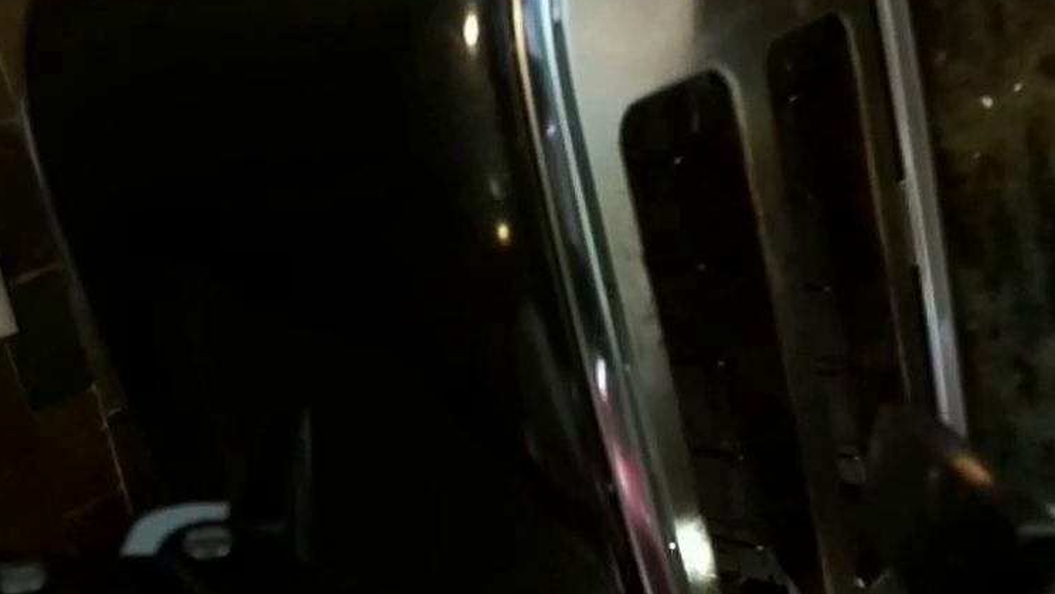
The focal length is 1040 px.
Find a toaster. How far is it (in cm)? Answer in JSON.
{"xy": [476, 119], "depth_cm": 18.7}
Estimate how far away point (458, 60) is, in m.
0.185
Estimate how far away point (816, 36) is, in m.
0.241
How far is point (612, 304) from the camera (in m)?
0.195
